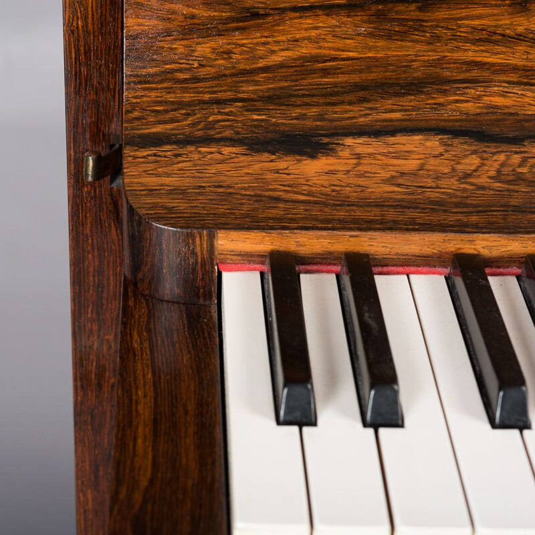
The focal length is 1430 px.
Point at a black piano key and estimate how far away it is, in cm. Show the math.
Pixel: (489, 344)
Edges: (459, 254), (515, 428)
Apparent size = √((515 - 459)² + (428 - 254)²) = 183 px
True size ≈ 6.4 cm
Distance = focal length × true size / apparent size = 1430 × 6.4 / 183 = 50.0 cm
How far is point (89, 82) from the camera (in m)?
0.584
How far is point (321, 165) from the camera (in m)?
0.543
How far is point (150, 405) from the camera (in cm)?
49.0
